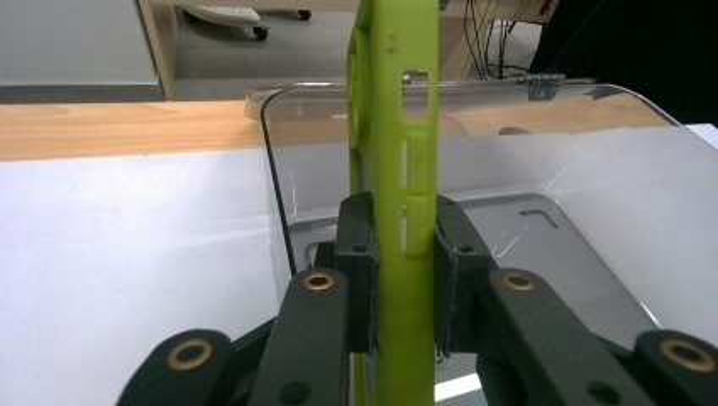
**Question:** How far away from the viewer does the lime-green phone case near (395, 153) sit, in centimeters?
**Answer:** 8.7 cm

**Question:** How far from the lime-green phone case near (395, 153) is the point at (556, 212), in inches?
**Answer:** 9.7 in

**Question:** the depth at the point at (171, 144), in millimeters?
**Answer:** 301 mm

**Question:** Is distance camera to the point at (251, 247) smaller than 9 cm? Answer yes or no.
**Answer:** No

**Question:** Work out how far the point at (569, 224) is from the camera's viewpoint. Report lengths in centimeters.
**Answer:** 28.0 cm

